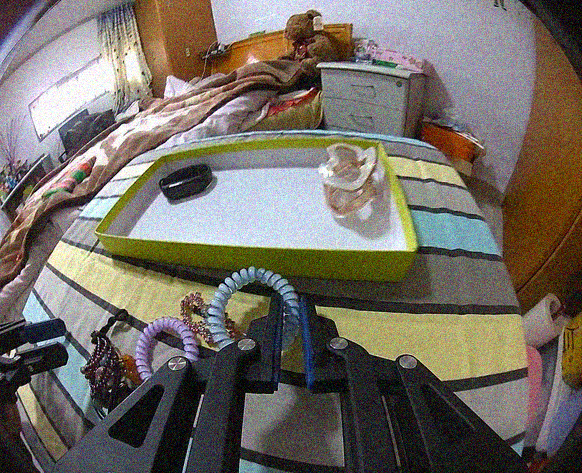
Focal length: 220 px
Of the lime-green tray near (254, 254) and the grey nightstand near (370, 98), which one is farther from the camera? grey nightstand
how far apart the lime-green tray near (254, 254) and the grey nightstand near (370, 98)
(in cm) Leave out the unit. 90.0
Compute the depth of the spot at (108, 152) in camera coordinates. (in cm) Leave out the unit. 69.3
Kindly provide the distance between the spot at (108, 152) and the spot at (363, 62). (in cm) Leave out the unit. 123.9
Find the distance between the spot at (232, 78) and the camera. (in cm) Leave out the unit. 99.5
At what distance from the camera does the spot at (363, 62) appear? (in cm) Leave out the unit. 74.7
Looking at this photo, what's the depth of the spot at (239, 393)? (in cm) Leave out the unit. 5.8
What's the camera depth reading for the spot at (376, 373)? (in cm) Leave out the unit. 6.4
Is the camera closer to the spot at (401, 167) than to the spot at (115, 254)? No
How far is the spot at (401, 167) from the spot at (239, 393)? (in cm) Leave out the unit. 26.7
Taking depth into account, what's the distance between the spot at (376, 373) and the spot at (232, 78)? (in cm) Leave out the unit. 140.9
